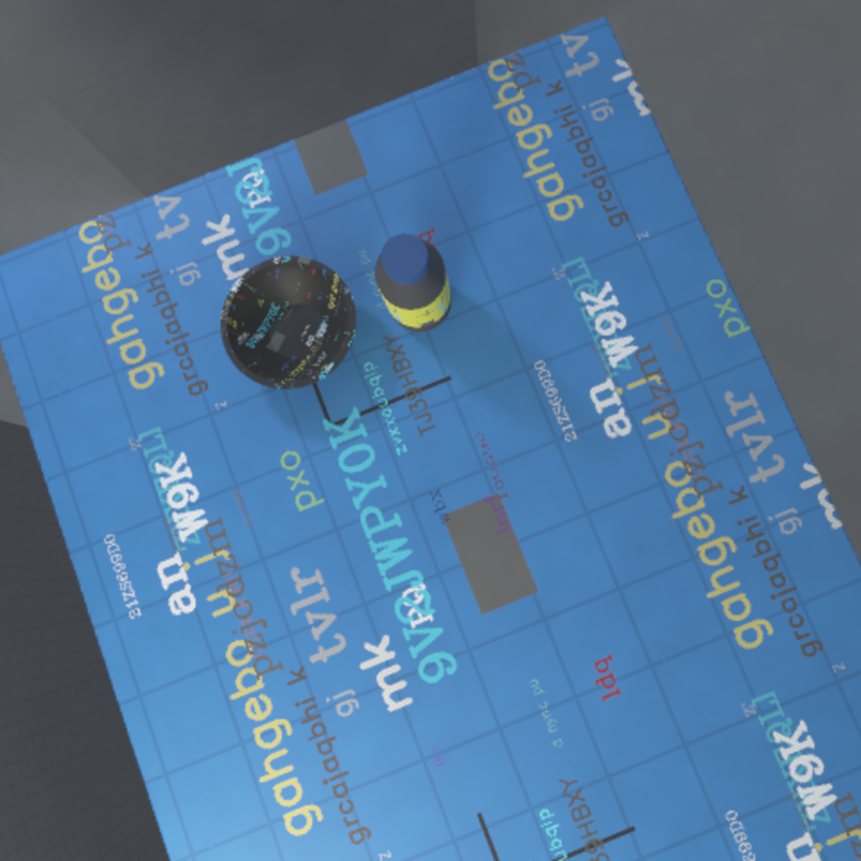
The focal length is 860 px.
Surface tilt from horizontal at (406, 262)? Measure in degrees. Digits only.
0
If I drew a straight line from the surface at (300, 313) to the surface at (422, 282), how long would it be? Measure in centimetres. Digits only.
12.7
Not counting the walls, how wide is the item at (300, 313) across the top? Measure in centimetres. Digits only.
8.9
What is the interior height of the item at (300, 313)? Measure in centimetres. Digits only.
2.7
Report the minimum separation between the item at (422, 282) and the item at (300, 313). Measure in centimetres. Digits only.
2.1
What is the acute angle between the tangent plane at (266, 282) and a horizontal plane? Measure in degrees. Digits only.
52
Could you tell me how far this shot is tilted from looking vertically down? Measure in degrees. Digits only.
9
